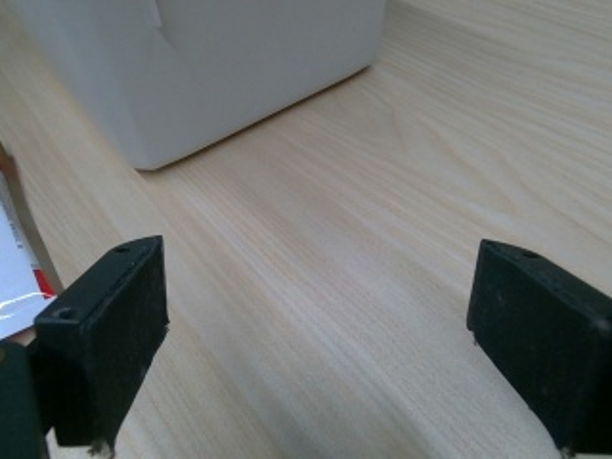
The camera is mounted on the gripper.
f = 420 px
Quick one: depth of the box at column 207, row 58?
about 171mm
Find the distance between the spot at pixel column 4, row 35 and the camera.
about 284mm
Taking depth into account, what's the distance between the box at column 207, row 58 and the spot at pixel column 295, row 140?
about 61mm
